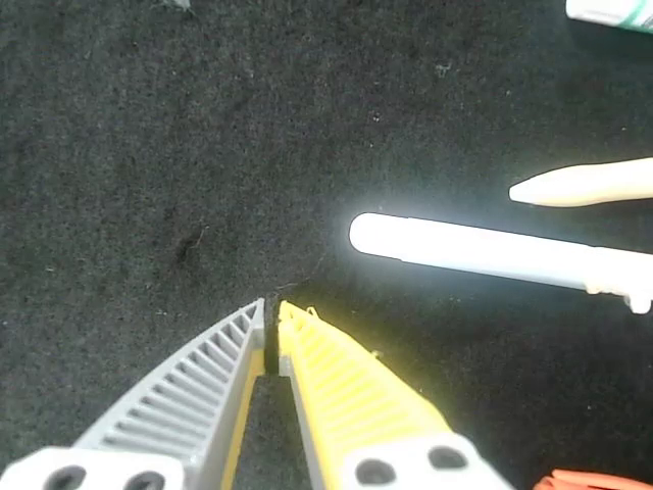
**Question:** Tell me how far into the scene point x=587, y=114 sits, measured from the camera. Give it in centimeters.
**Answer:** 14.6

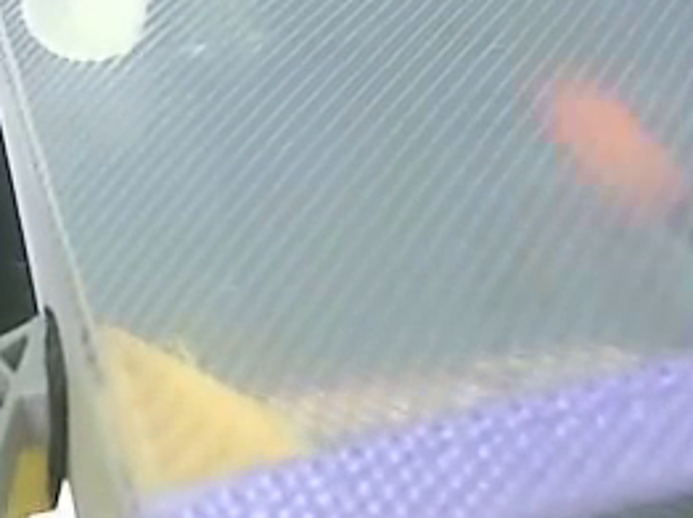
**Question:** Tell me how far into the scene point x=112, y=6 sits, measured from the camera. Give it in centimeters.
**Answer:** 24.0

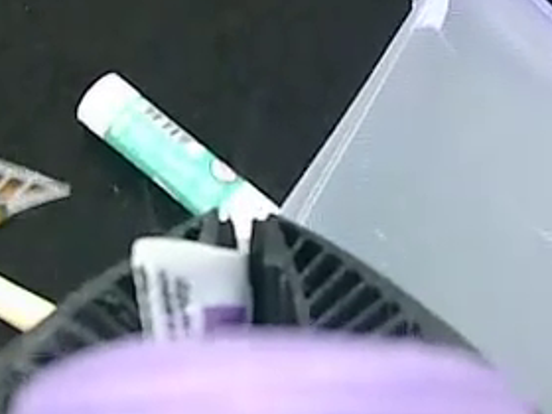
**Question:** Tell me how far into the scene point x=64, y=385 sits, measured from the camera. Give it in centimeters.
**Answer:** 9.1

